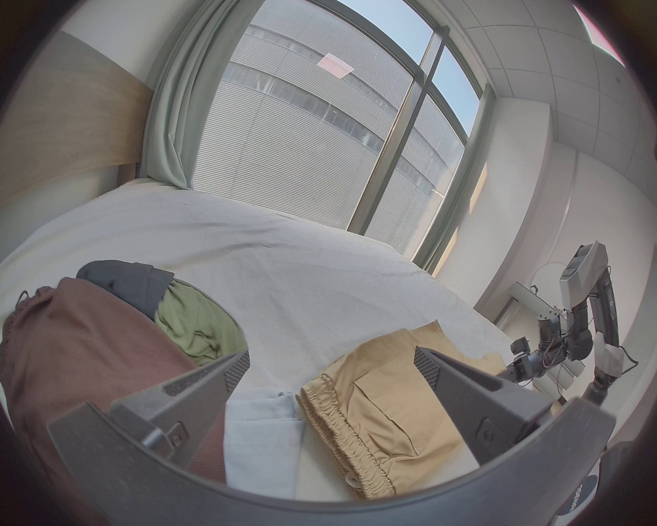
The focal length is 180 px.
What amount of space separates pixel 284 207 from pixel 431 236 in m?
1.668

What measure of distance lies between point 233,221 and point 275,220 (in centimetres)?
28.6

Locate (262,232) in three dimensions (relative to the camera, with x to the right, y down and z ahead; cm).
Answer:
(-24.3, -11.8, 63.6)

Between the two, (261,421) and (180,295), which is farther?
(180,295)

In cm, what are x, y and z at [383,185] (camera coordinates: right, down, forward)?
(45.4, -64.6, 136.0)

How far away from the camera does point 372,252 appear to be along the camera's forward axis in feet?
3.520

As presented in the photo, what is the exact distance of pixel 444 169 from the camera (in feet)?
5.464

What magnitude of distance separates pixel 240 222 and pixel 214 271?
1.191ft

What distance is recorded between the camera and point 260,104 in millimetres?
801

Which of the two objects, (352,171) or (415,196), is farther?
(415,196)

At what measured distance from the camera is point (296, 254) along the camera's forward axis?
0.572 metres

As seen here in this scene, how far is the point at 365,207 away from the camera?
1459mm

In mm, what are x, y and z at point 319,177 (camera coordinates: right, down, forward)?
(-61, -632, 1226)

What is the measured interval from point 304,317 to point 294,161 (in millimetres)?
1109

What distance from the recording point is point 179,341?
15.5 centimetres

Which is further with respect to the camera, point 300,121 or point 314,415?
point 300,121

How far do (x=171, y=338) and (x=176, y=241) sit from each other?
292 millimetres

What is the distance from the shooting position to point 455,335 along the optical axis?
48.6 cm

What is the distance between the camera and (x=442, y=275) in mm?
1885

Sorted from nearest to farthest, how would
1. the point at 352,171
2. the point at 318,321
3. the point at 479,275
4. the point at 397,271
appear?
the point at 318,321, the point at 397,271, the point at 352,171, the point at 479,275

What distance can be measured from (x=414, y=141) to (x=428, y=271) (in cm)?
144.1

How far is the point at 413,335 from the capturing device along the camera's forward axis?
35.8cm

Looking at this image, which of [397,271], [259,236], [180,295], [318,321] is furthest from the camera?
[397,271]
